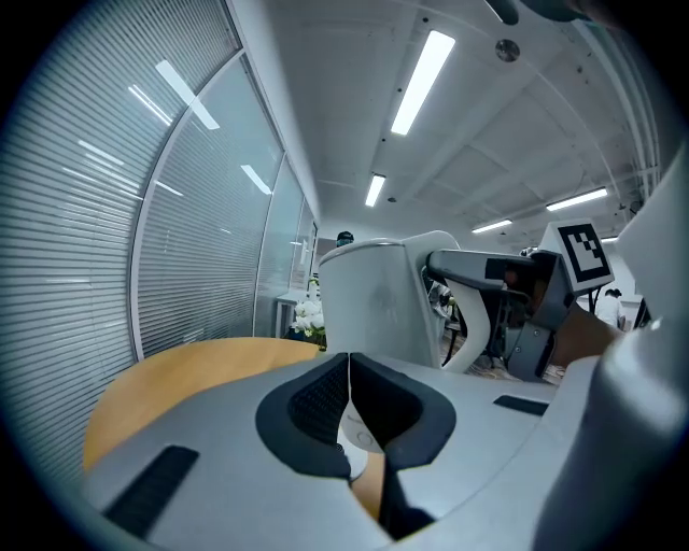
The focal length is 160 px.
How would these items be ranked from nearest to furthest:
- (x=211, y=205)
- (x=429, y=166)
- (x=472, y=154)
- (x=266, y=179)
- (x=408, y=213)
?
(x=211, y=205) → (x=266, y=179) → (x=472, y=154) → (x=429, y=166) → (x=408, y=213)

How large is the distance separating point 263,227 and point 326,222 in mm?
2997

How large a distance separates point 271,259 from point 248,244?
499 millimetres

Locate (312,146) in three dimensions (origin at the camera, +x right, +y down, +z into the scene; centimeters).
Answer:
(-48.7, -190.4, 203.4)

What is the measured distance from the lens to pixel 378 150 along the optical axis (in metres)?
2.519

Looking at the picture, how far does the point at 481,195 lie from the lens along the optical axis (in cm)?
300.5

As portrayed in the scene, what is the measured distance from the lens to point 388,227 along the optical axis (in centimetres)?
418.6

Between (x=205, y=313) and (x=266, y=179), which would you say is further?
(x=266, y=179)

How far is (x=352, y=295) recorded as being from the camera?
6.22 inches

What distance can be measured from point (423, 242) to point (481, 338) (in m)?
0.120

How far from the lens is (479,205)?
11.024ft

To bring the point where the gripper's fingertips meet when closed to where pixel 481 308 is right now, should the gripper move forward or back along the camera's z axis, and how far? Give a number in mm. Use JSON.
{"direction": "forward", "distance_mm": 22}

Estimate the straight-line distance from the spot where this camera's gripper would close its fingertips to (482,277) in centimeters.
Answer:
12.2

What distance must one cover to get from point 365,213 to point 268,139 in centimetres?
336.0

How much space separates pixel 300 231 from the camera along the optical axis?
258.0 cm

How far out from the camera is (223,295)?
92.1 centimetres

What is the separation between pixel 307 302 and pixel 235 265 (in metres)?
0.798

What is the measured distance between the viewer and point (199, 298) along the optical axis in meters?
0.710

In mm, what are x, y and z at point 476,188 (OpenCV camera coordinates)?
(3003, -1968, 2879)

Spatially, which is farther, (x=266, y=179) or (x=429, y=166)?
(x=429, y=166)

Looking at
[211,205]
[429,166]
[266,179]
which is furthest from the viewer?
[429,166]

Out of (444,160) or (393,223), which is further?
(393,223)

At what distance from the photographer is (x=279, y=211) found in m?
1.592

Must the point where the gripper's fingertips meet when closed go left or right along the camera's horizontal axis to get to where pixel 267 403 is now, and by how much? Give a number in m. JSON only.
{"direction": "left", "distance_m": 0.039}

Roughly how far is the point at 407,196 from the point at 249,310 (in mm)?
4193

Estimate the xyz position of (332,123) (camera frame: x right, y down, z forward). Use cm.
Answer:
(-19.6, -222.9, 187.6)

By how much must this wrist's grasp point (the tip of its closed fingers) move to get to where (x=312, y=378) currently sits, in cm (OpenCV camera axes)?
(-2.4, -0.1, -3.7)
